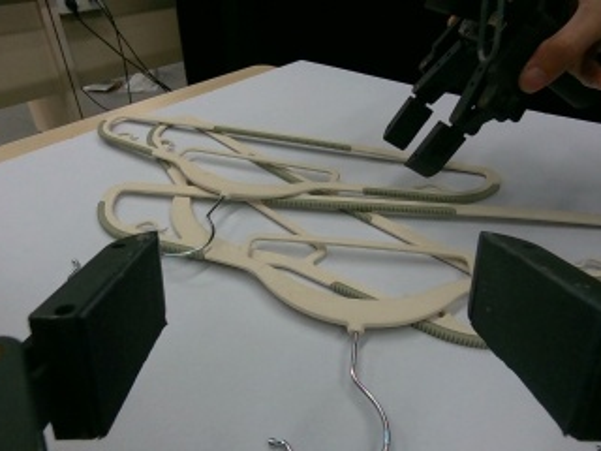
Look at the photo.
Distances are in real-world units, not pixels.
Euclidean the spot at (224, 256)–the spot at (532, 232)	230 millimetres
straight-line distance the spot at (344, 74) to the spot at (32, 162)	430 millimetres
point-to-point distance the spot at (119, 433)–the spot at (211, 104)	411 millimetres
the spot at (211, 104) camera distance	509 millimetres
closer to camera (the spot at (532, 232) vs the spot at (119, 433))	The spot at (119, 433)
depth at the spot at (57, 156)	396 millimetres
